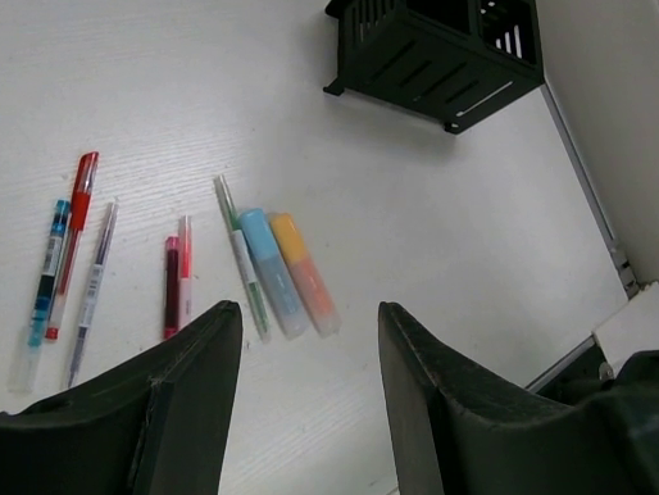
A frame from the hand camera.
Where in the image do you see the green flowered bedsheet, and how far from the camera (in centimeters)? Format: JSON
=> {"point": null, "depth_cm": null}
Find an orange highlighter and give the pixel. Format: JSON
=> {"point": [303, 272]}
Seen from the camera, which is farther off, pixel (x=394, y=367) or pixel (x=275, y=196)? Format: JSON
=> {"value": "pixel (x=275, y=196)"}
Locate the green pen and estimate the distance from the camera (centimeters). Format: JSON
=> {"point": [241, 254], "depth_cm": 44.1}
